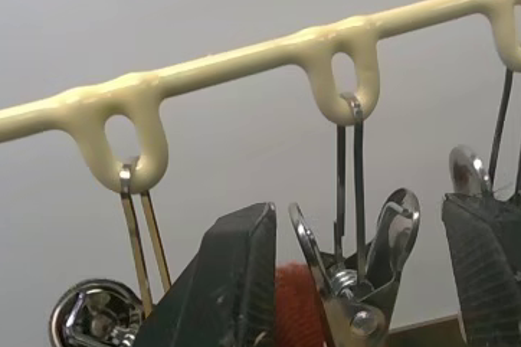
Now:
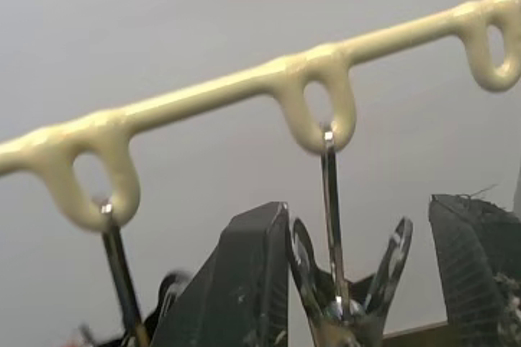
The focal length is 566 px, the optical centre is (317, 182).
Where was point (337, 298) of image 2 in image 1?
on the gripper
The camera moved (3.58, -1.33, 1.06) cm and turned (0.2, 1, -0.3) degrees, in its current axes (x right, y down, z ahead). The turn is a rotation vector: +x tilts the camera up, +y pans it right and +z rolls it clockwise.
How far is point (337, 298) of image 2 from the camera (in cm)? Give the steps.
Same point in image 1: it moves with the camera, so can't triangulate
Depth: about 11.1 cm
